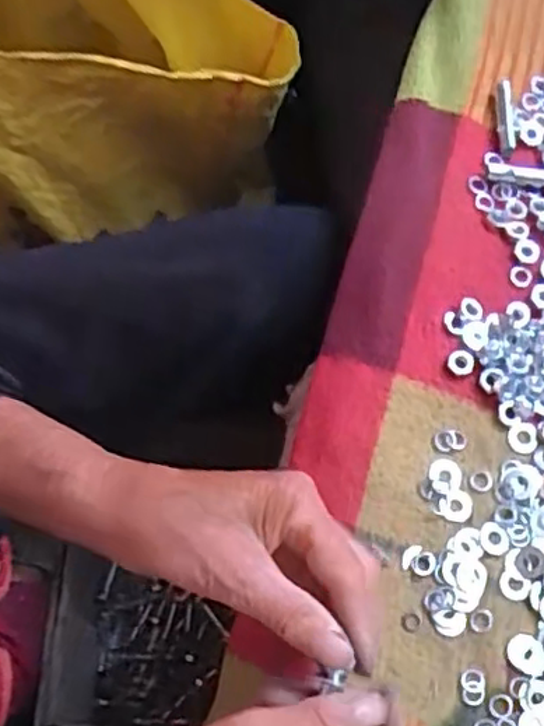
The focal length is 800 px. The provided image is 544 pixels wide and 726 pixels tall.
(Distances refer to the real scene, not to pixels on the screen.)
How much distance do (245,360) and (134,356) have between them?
2.59 inches

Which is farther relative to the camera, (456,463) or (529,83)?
(529,83)

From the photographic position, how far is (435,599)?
39.0 centimetres

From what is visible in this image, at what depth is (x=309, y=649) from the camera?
307mm

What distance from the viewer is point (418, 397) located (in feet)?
1.43

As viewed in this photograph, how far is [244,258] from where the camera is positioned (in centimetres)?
50.1

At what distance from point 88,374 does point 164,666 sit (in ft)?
1.20

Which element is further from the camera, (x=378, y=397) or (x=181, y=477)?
(x=378, y=397)

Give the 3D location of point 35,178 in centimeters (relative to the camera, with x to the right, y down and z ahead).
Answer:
(-16.3, -12.3, 62.8)

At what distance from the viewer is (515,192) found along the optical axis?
489mm

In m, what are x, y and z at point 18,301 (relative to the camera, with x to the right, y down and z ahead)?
(-0.147, -0.031, 0.512)

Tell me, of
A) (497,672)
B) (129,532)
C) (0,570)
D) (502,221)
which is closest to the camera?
(129,532)

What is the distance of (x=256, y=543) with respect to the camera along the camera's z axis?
31.7cm

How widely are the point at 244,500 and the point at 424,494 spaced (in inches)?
5.01

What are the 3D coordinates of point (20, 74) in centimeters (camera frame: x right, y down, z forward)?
(-15.3, -17.3, 57.0)

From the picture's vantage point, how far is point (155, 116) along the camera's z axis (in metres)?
0.64

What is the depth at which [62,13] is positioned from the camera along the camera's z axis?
2.290 ft

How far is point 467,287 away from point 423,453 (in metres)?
0.10

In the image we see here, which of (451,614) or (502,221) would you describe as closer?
(451,614)

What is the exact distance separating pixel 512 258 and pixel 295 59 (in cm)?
21.7

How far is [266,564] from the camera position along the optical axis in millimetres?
315

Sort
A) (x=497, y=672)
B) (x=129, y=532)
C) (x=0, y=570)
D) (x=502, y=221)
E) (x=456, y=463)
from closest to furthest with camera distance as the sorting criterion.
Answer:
(x=129, y=532)
(x=497, y=672)
(x=456, y=463)
(x=502, y=221)
(x=0, y=570)

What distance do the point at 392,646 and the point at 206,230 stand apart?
0.28 m
